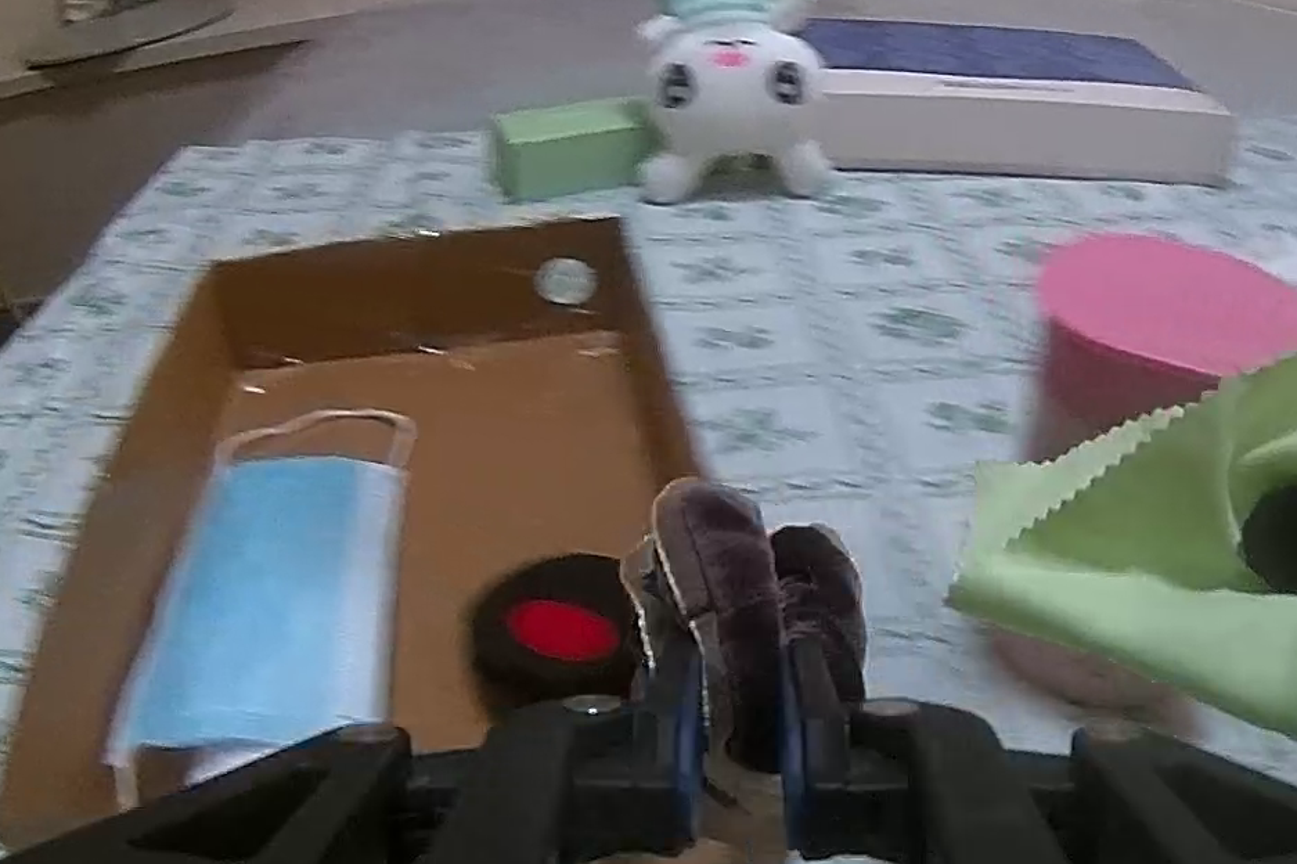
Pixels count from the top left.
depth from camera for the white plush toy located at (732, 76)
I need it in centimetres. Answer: around 65cm
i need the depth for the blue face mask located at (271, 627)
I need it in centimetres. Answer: around 31cm
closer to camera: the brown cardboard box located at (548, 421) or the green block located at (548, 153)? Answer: the brown cardboard box
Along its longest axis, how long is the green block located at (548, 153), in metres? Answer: around 0.12m
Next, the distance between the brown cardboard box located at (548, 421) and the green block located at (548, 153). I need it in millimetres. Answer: around 298mm
